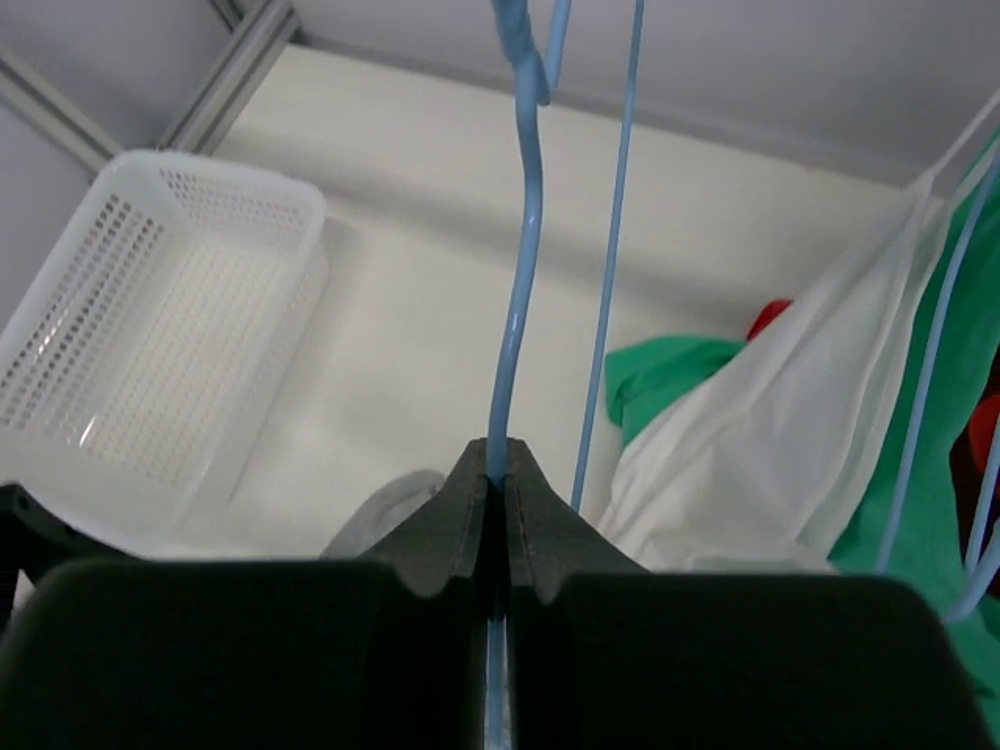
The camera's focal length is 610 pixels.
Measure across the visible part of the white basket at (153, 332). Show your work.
Real size ≈ 25.3 cm
Edges: (32, 285), (274, 393)
Apparent size = sqrt((274 - 32)^2 + (393 - 285)^2) = 265 px
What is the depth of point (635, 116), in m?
0.66
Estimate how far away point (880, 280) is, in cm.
31.7
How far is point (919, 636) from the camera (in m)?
0.03
